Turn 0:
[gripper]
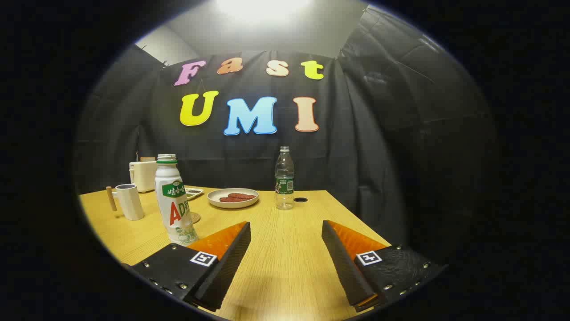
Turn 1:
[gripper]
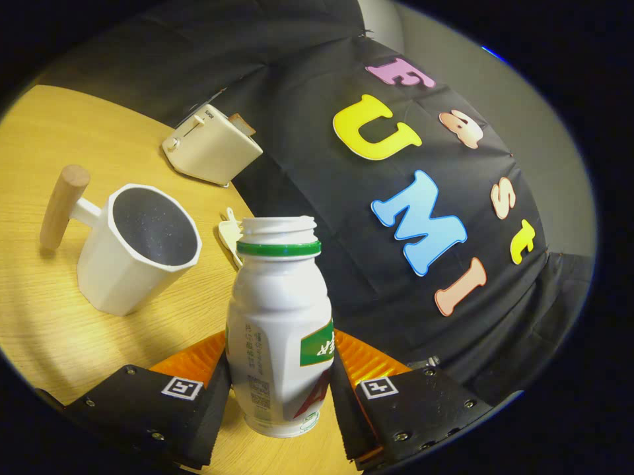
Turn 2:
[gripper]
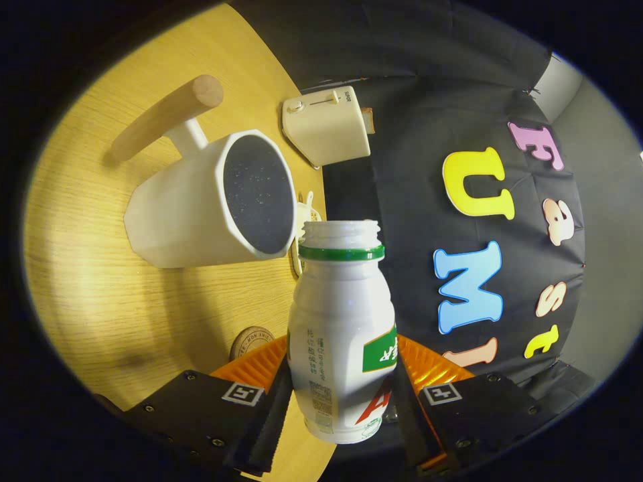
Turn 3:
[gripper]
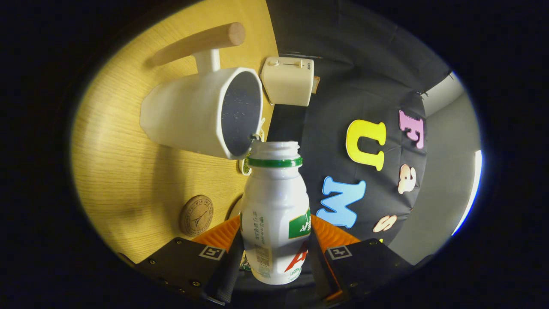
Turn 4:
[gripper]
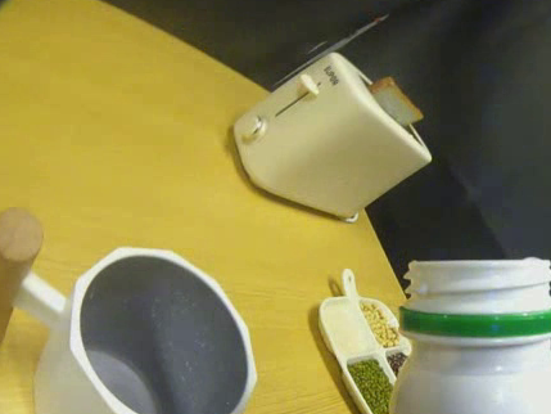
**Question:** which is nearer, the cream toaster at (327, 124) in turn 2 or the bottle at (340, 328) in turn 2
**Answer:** The bottle is nearer the lens.

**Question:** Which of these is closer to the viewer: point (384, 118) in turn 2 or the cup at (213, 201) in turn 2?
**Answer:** The cup at (213, 201) in turn 2 is closer to the camera.

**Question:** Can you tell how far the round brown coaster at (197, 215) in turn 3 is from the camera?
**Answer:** It's roughly 170 mm from the lens.

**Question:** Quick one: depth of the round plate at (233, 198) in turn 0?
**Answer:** 495 mm from the camera.

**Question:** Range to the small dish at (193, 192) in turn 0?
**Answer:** Approximately 530 mm.

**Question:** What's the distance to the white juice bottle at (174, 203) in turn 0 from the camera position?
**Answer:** Roughly 176 mm from the viewpoint.

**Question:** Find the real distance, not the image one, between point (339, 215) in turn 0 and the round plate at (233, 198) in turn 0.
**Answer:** It comes to 368 mm.

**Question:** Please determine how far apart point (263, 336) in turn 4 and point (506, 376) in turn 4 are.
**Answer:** It's about 266 mm.

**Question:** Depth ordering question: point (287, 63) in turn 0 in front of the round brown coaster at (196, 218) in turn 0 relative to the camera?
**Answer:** no

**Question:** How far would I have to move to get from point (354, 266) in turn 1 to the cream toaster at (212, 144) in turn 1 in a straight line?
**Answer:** Best guess: 600 mm.

